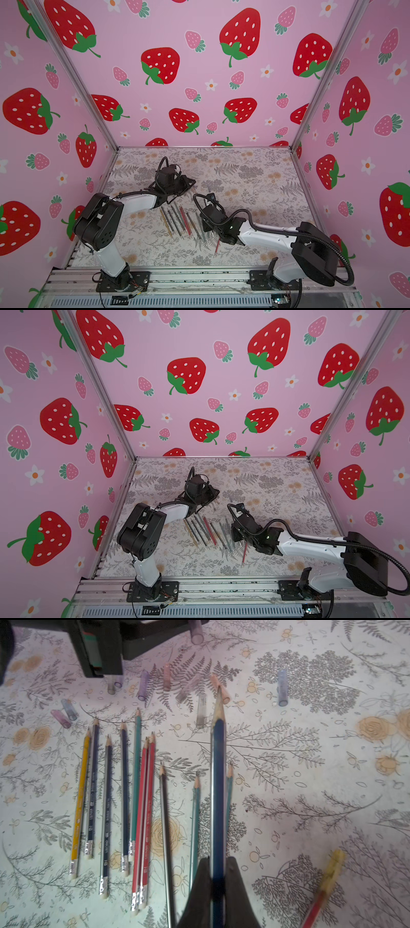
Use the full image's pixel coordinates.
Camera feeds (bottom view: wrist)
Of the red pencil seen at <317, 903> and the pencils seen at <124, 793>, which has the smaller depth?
The red pencil is closer.
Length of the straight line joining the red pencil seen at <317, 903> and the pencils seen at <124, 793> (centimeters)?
Around 22.1 centimeters, point to point.
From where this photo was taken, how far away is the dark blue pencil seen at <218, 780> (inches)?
The depth is 3.5 inches.
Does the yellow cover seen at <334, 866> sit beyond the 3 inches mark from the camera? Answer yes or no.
yes
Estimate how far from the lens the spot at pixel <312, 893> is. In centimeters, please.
It's 14.6 centimeters away.
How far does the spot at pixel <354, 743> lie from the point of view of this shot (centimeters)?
Roughly 17.4 centimeters.
